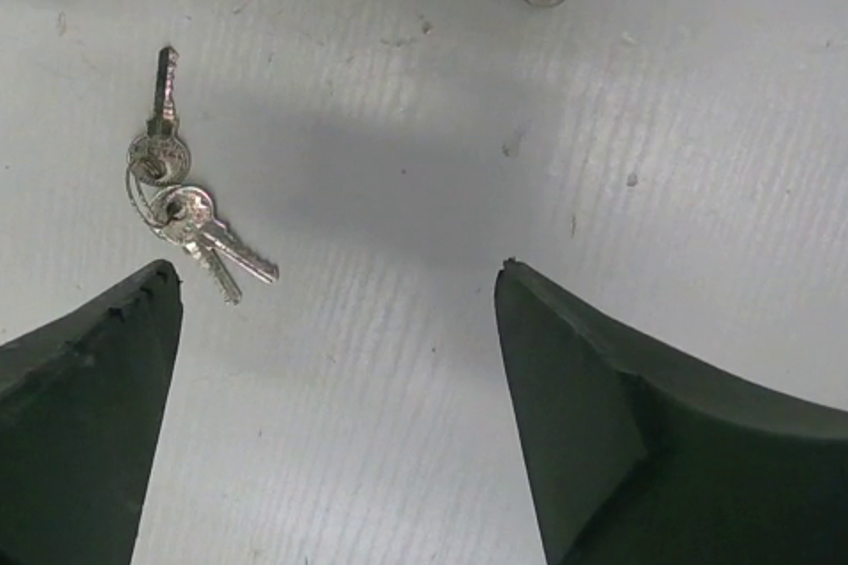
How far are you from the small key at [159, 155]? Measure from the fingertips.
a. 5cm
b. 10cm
b

